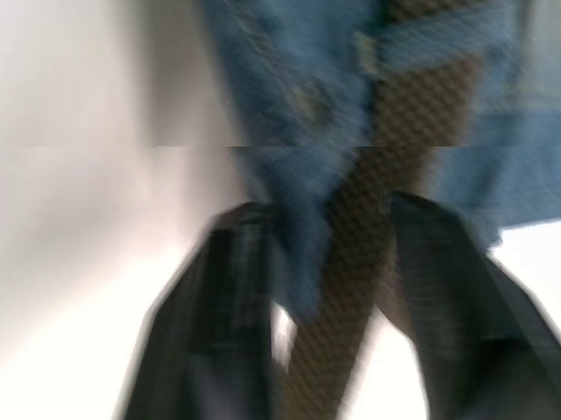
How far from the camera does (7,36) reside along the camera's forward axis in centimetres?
10.0

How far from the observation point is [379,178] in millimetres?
102

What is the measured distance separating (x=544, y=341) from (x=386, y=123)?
0.059 metres

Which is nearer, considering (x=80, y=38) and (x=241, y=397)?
(x=241, y=397)

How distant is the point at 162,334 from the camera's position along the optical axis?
0.066m

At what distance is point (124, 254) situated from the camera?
0.418 feet

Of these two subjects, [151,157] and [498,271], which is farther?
[151,157]

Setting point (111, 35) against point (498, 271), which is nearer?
point (498, 271)

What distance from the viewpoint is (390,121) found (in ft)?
0.332

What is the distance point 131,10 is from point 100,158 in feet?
0.134

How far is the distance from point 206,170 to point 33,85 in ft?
0.163

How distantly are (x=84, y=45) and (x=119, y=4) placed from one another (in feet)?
0.046

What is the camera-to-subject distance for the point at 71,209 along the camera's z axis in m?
0.117

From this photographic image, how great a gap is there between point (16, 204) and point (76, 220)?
0.048 feet

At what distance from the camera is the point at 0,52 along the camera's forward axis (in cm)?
10.0

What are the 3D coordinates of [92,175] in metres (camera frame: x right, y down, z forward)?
(-0.052, -0.010, 0.118)

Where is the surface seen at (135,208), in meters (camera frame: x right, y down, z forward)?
(-0.043, -0.001, 0.126)

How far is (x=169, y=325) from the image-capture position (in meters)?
0.067

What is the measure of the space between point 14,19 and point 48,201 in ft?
0.149

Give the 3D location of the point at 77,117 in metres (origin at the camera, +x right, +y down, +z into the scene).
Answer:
(-0.054, -0.025, 0.112)

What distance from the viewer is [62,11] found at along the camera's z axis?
10.5 centimetres
